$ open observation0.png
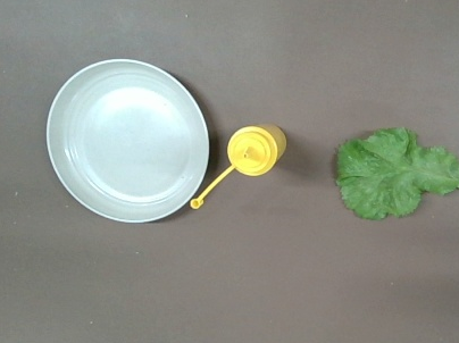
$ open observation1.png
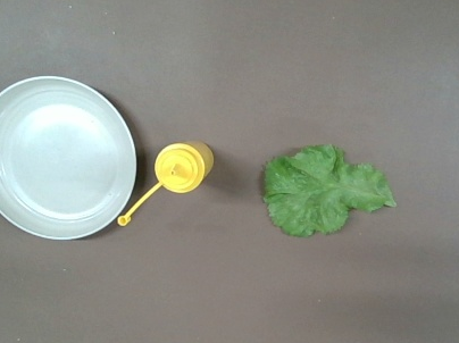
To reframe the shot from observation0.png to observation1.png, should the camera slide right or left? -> right
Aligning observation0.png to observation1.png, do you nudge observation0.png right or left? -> left
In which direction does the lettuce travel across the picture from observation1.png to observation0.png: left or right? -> right
